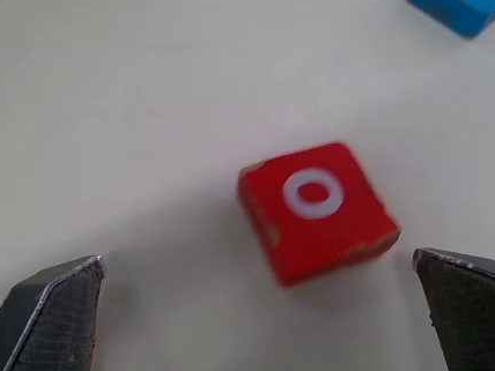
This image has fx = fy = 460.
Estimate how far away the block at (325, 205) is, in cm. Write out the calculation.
Actual size: about 3.1 cm
Opposite edges: (259, 236), (369, 185)
Size in pixels = sqrt((369 - 259)^2 + (236 - 185)^2) = 121 px
Distance = focal length * actual size / size in pixels = 460 * 3.1 / 121 = 11.8 cm
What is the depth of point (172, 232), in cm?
11.7
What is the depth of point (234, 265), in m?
0.11
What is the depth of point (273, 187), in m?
0.11
